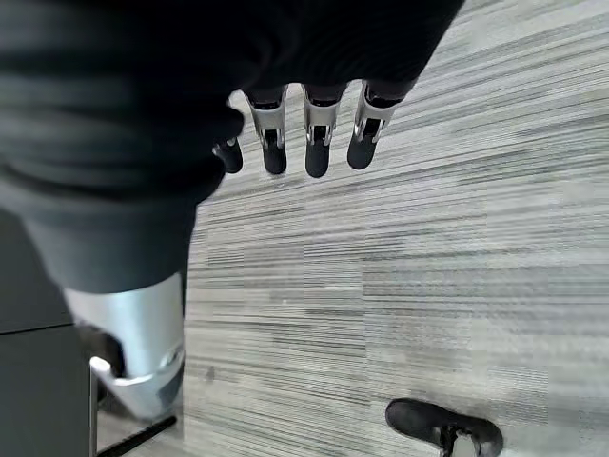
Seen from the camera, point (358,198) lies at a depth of 710 mm.
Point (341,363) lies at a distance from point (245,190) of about 544 mm.
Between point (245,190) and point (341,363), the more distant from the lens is point (245,190).
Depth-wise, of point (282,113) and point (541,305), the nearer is point (282,113).
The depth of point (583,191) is 502 mm.
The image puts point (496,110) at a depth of 576 mm.
